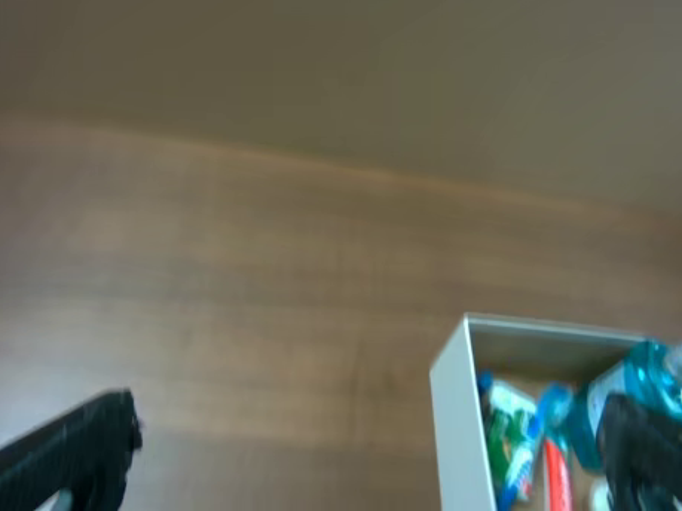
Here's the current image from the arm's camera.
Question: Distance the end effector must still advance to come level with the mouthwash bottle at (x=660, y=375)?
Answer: 21.9 centimetres

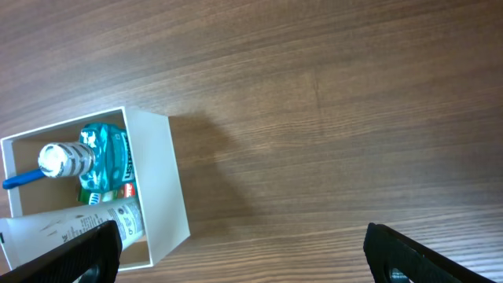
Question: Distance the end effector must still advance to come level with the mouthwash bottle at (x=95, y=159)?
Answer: 15.1 centimetres

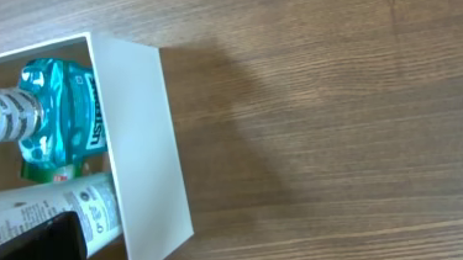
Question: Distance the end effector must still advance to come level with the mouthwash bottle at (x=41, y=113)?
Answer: 14.9 centimetres

